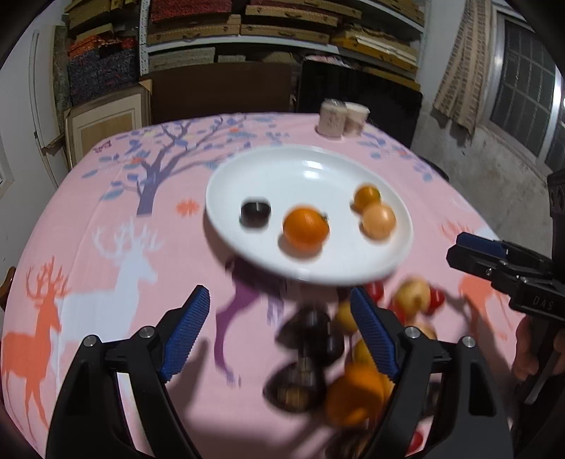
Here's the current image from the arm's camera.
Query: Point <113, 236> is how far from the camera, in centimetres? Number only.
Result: 21.0
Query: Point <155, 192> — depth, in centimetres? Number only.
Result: 27.5
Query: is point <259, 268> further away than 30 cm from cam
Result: No.
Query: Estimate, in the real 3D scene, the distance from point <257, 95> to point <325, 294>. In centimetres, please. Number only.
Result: 124.8
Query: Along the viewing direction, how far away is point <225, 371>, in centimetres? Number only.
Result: 14.0
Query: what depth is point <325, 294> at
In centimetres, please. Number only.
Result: 19.6
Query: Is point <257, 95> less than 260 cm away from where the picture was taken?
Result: Yes.
